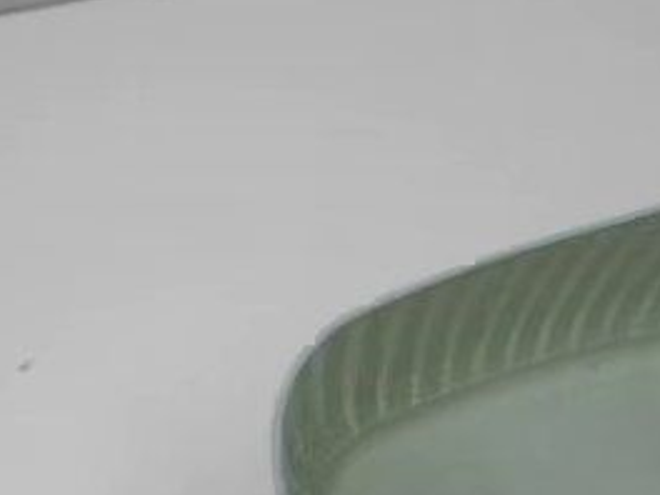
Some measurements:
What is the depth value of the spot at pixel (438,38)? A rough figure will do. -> 17 inches
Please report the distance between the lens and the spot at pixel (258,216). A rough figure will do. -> 15 inches
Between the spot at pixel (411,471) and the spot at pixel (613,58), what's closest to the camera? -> the spot at pixel (411,471)
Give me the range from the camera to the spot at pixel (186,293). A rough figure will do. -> 15 inches
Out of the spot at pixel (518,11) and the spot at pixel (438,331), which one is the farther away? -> the spot at pixel (518,11)
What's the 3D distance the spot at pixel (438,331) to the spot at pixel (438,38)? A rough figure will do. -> 5 inches
